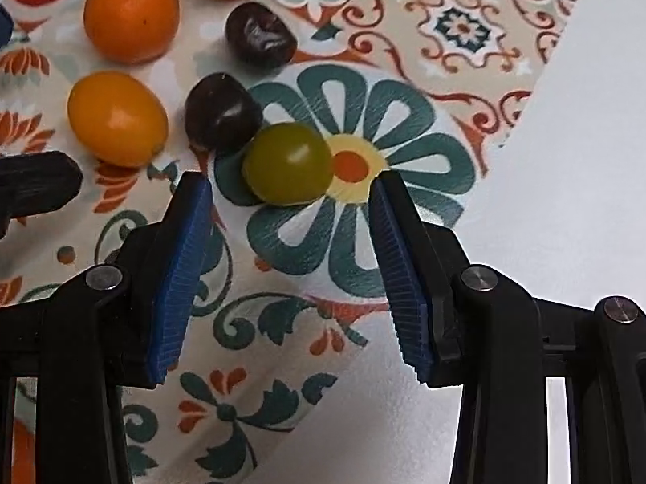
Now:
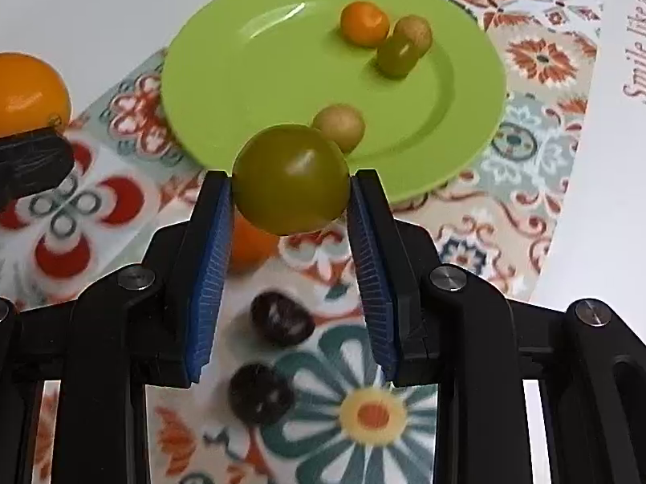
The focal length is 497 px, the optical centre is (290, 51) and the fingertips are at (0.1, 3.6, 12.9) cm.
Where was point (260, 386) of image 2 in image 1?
[222, 105]
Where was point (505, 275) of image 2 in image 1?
[509, 54]
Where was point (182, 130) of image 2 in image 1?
out of view
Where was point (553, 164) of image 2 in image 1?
out of view
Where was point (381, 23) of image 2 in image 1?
out of view
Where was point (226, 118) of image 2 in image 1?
out of view
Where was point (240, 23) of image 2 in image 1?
out of view
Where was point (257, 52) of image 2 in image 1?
out of view
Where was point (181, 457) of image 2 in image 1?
[117, 191]
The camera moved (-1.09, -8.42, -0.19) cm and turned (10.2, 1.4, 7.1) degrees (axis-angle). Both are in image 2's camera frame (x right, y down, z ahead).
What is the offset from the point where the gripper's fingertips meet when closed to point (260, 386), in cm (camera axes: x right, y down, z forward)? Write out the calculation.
Match in image 1: (222, 105)
Lens distortion: too large to triangulate
Depth by eye ≈ 16.1 cm
Right of the camera ≈ -1.2 cm
Down from the camera ≈ 13.1 cm
Offset = (right, down, depth) - fingertips = (-1.2, 13.1, 16.1) - (0.1, 3.6, 12.9) = (-1.3, 9.5, 3.2) cm
Between the fingers? no
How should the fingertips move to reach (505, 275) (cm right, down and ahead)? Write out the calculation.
Match in image 1: (509, 54)
Lens distortion: too large to triangulate
Depth by eye ≈ 21.2 cm
Right of the camera ≈ 10.7 cm
Down from the camera ≈ 11.2 cm
Offset = (right, down, depth) - fingertips = (10.7, 11.2, 21.2) - (0.1, 3.6, 12.9) = (10.6, 7.6, 8.3) cm
Between the fingers? no
